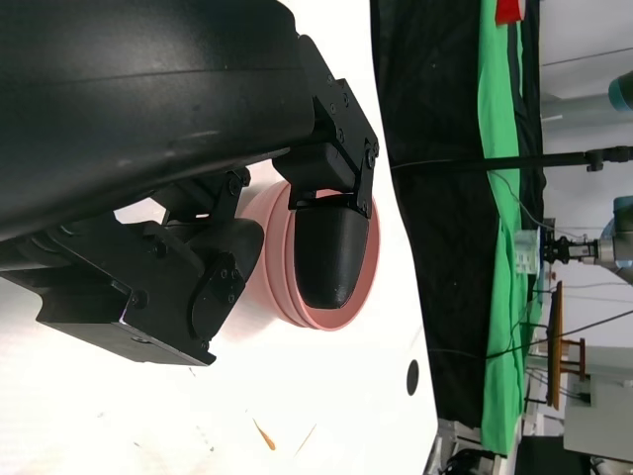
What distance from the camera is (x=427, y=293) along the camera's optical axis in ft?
3.178

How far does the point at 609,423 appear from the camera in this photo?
4.153ft

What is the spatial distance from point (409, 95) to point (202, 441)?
79.7 cm

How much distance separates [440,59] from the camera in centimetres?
80.5

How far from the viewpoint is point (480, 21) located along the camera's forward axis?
0.743 meters

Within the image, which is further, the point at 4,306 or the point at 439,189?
the point at 439,189

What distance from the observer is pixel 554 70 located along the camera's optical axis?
170.7cm

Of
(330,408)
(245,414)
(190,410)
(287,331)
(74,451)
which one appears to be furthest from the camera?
(330,408)

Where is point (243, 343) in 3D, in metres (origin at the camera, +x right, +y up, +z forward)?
(-0.063, -0.086, 0.317)

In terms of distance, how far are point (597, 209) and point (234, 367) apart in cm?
201.1

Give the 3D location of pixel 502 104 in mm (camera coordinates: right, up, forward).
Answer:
(370, 272, 794)

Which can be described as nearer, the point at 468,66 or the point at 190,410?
the point at 190,410

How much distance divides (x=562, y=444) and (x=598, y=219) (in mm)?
1019

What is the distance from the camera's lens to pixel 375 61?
870 millimetres

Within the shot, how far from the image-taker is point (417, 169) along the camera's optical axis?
89.9cm

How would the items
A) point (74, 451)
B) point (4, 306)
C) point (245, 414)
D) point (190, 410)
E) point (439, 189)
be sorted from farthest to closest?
point (439, 189), point (245, 414), point (190, 410), point (74, 451), point (4, 306)

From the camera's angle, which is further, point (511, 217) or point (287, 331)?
point (511, 217)

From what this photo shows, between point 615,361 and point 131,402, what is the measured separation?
175.2 cm

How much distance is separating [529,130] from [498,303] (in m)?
0.519

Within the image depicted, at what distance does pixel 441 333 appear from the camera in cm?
99.0

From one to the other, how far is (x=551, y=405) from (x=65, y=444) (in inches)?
50.68

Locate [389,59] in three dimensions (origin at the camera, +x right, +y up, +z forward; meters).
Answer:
(0.150, 0.395, 0.867)

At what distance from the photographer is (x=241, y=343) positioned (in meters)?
0.316
